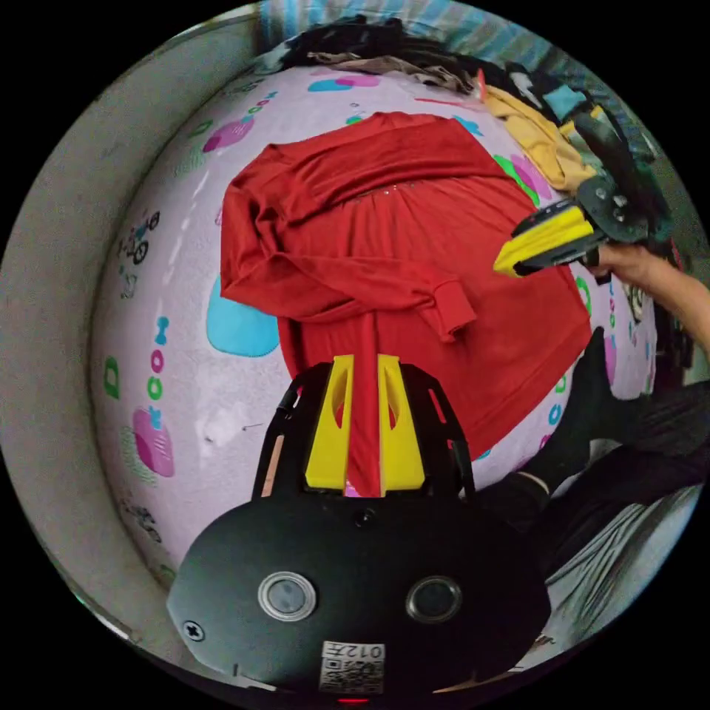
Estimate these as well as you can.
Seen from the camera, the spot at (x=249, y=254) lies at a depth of 21.0cm.
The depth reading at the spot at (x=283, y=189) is 22.1cm.
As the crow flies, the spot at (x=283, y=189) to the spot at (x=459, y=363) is 33.5cm.
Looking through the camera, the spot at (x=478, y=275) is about 24.0cm away.
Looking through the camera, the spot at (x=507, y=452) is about 25.3cm away.
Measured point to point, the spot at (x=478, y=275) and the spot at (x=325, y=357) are 22.9cm apart.
